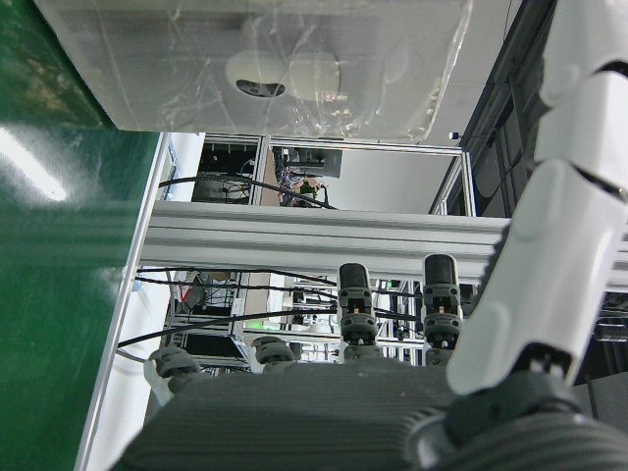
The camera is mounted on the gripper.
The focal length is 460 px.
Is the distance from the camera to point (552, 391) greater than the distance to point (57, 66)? No
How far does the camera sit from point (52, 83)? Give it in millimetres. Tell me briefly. Around 175 mm.
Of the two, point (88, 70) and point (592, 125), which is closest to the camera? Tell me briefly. Should be point (592, 125).
